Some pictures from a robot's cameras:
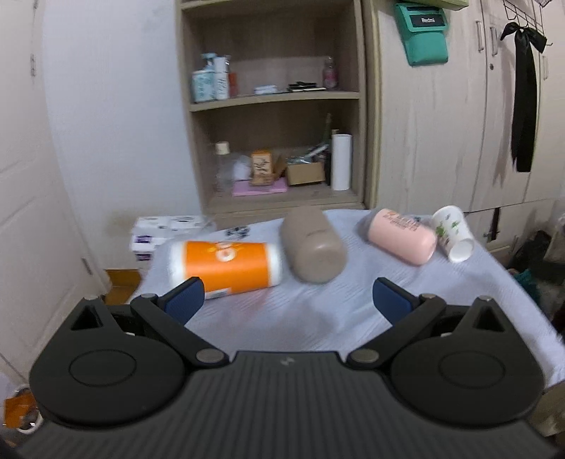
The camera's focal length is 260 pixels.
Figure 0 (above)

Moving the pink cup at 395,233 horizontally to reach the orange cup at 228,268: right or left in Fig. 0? left
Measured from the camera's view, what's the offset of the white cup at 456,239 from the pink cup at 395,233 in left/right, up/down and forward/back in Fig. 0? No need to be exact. right 0.10m / down 0.01m / back 0.02m
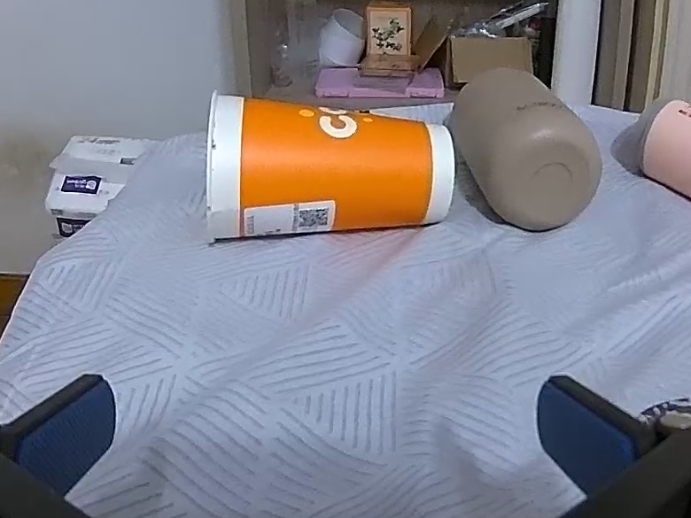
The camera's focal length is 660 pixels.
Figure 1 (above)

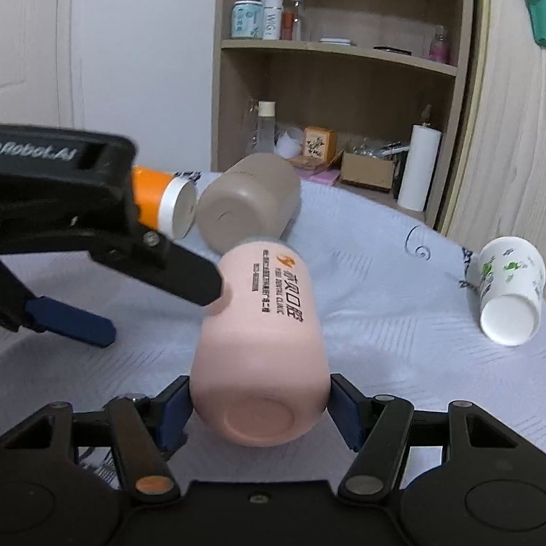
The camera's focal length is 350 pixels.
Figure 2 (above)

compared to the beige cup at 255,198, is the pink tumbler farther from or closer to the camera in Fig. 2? closer
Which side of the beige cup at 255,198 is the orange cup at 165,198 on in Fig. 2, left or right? left
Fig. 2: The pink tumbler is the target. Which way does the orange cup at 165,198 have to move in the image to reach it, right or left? right
